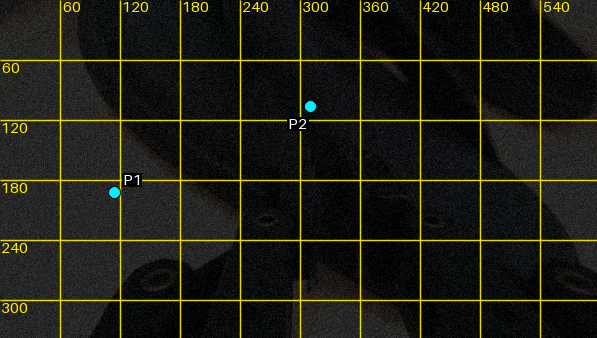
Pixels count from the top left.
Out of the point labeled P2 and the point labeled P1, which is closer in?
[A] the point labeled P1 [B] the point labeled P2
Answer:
[B] the point labeled P2
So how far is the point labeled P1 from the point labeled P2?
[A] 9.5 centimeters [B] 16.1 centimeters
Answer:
[A] 9.5 centimeters
